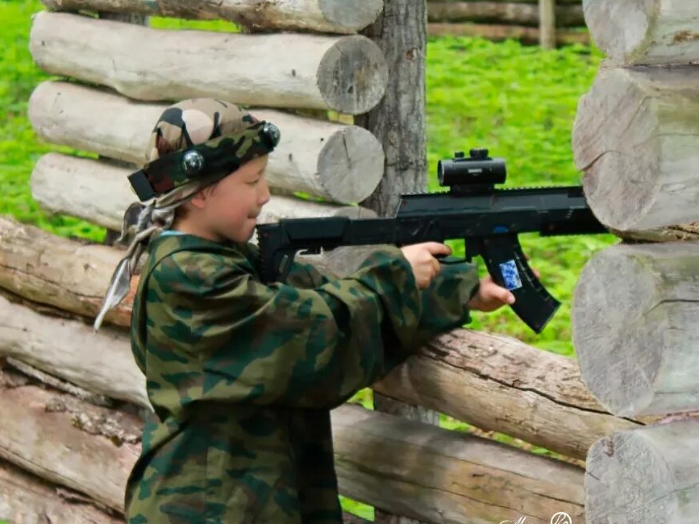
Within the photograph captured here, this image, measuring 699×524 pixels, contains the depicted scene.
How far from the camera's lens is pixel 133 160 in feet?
37.1

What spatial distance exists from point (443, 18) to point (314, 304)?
24.8m

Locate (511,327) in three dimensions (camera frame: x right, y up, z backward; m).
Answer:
(0.91, -0.37, -14.47)

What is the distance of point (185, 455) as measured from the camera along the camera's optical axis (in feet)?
23.7

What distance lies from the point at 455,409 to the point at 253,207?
1.14 meters

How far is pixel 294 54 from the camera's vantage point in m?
8.88

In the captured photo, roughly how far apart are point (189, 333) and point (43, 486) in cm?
482

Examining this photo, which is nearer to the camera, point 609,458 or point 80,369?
point 609,458

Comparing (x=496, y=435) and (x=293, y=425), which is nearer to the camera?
(x=293, y=425)

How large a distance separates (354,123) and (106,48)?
238cm

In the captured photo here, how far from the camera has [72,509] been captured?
1103cm

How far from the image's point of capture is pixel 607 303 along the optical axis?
19.4ft

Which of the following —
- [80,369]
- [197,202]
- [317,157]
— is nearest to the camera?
[197,202]

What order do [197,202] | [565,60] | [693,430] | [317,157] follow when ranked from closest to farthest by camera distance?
[693,430] < [197,202] < [317,157] < [565,60]

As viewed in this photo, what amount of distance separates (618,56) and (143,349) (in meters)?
2.18

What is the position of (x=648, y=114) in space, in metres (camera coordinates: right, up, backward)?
(0.64, 0.32, -5.52)

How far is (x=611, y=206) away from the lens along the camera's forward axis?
18.9ft

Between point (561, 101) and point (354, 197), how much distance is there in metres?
15.1

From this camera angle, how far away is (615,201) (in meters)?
5.73

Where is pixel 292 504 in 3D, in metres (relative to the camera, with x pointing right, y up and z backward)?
(-0.16, -0.68, -7.21)

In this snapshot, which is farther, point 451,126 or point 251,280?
point 451,126

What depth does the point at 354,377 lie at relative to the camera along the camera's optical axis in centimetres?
706

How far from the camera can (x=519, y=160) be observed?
20.1 metres
